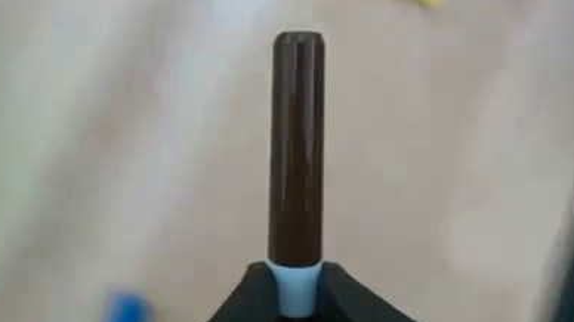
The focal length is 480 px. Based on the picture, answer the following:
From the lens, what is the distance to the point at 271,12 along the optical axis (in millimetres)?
197

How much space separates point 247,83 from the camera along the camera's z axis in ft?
0.618

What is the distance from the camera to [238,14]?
0.195m

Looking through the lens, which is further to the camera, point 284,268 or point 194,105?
point 194,105

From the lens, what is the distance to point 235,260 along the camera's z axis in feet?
0.560

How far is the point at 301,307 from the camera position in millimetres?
93

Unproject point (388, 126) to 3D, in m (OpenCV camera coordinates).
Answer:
(0.039, -0.013, 0.190)

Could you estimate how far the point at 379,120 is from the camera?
0.625 ft

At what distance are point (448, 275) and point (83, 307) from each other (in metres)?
0.133

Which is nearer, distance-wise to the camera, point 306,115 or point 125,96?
point 306,115

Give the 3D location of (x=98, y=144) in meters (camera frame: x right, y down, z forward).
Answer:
(-0.071, -0.006, 0.175)

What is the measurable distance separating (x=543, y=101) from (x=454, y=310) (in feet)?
0.299

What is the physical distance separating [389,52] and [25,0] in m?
0.146

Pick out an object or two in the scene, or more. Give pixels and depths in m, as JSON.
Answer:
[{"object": "dark brown cap", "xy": [296, 149], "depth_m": 0.090}]

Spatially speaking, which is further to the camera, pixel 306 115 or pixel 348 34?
pixel 348 34

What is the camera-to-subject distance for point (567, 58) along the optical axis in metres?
0.206

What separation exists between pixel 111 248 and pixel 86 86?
2.50 inches

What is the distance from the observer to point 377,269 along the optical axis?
176 mm
